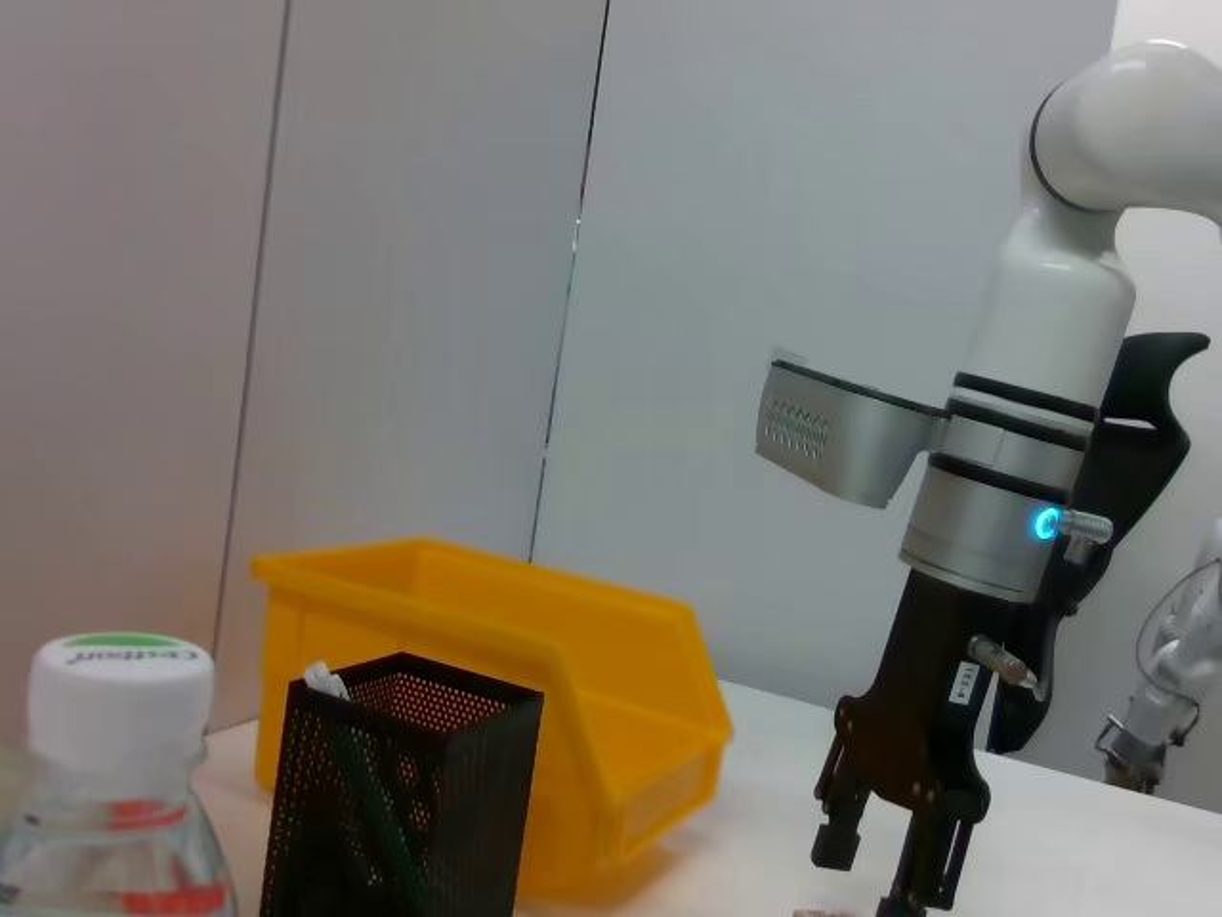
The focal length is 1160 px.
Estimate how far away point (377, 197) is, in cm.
72.3
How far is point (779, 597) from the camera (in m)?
0.967
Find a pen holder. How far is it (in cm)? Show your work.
Location: (401, 778)
Opposite edges: (277, 777), (525, 810)
Size in the image = sqrt((525 - 277)^2 + (810 - 777)^2) = 250 px
Real size ≈ 9.6 cm
Distance from the camera = focal length * real size / size in the image = 1160 * 9.6 / 250 = 44.5 cm
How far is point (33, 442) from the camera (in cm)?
52.8
